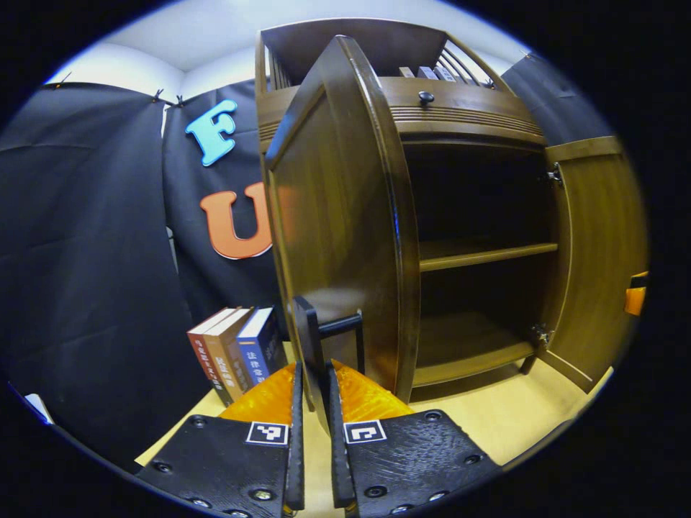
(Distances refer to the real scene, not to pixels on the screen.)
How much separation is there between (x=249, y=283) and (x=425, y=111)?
77.9 cm

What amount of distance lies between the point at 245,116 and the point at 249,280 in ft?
2.44

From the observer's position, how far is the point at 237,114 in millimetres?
681

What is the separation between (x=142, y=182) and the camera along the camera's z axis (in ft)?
1.75

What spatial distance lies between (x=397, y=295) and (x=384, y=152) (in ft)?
0.28

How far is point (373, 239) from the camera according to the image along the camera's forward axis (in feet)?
0.42

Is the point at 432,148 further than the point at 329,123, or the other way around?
the point at 432,148

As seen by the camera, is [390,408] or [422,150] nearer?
[390,408]

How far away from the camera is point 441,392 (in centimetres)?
46.0

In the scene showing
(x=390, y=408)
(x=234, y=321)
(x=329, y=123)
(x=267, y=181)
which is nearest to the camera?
(x=390, y=408)

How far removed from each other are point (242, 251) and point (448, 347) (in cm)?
72.2

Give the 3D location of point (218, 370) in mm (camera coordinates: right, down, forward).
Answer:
(-237, 248, 345)

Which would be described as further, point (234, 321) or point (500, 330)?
point (500, 330)

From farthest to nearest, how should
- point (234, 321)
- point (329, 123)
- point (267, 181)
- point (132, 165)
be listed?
point (132, 165), point (234, 321), point (267, 181), point (329, 123)

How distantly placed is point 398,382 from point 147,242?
2.746 feet

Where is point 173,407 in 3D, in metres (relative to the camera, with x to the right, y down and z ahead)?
(-0.592, 0.620, 0.481)

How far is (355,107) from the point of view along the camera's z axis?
10.7 cm

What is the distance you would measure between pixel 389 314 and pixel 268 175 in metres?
0.28

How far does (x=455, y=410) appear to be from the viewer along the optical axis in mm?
403

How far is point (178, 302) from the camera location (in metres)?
0.65

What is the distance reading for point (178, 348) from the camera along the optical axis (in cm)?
60.7

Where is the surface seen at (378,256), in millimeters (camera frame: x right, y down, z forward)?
(18, -2, 126)

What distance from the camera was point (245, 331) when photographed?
0.35 m
